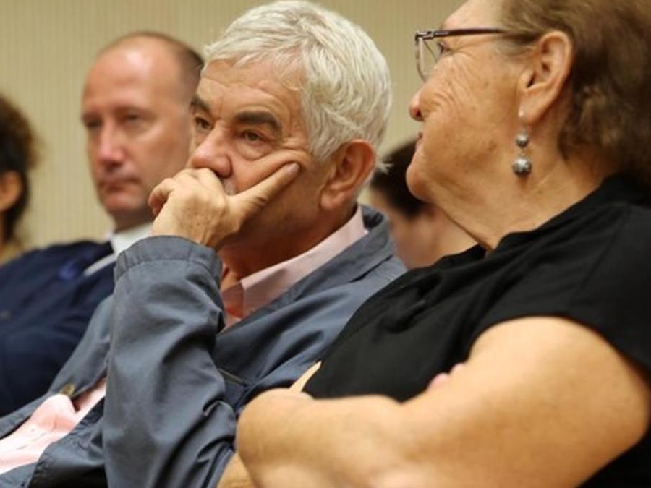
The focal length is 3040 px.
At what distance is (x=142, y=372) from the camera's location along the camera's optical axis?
349cm

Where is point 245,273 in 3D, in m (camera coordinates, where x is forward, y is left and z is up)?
(4.30, 0.11, -0.04)

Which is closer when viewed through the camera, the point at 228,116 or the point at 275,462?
the point at 275,462

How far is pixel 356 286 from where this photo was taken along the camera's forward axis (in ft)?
12.9

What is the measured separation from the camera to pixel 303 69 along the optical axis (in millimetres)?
4086

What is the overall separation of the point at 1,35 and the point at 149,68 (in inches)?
91.0

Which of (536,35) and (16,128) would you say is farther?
(16,128)

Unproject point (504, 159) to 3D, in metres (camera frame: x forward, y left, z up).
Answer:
(3.19, -0.19, 0.09)

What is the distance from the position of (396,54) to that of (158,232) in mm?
2972

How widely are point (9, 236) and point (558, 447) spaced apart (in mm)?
5283

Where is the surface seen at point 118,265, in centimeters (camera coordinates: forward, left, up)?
(375, 26, -3)

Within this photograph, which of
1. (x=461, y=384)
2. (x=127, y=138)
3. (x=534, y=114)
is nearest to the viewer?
(x=461, y=384)

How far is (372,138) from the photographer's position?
4259 millimetres

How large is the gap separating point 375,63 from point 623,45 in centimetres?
125

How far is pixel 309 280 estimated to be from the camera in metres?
4.04

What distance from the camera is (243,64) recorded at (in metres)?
4.09

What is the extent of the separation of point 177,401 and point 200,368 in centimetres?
8

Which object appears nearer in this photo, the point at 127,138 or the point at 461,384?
the point at 461,384

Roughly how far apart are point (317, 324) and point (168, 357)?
318 mm

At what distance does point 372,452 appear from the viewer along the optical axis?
8.59 ft

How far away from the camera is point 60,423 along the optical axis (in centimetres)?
415

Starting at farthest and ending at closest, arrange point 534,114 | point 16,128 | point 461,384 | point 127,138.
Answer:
point 16,128
point 127,138
point 534,114
point 461,384

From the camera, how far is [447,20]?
3.42 metres
